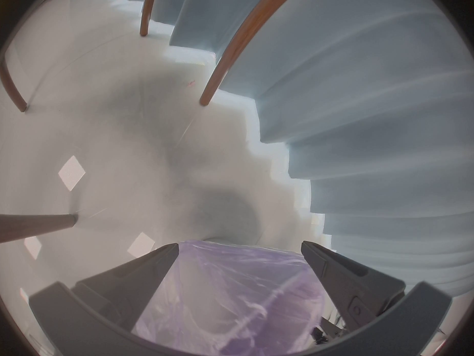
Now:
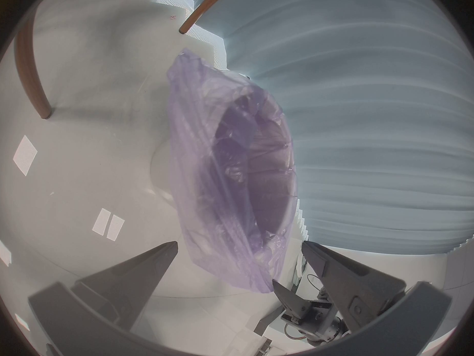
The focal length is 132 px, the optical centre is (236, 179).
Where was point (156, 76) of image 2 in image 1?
[176, 173]
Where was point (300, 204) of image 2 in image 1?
hidden
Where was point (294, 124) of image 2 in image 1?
[339, 199]
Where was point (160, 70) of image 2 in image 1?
[181, 163]
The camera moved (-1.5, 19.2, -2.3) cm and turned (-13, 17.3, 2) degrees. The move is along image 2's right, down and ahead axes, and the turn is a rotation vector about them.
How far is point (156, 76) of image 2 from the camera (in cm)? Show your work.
In image 1: (176, 173)
Lens distortion: too large to triangulate
Depth ≈ 24.6 cm
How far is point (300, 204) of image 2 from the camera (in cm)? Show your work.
In image 1: hidden, so can't triangulate
Depth ≈ 105.4 cm
